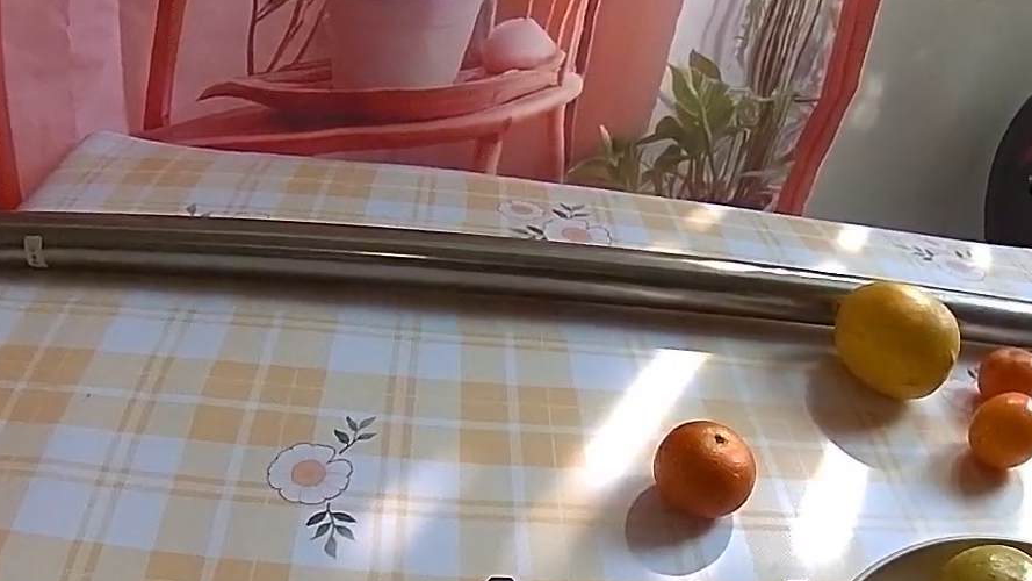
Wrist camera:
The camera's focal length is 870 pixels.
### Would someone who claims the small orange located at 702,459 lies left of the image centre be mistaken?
yes

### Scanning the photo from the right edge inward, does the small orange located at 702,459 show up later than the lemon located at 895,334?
yes

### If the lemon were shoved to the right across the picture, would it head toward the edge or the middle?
the edge

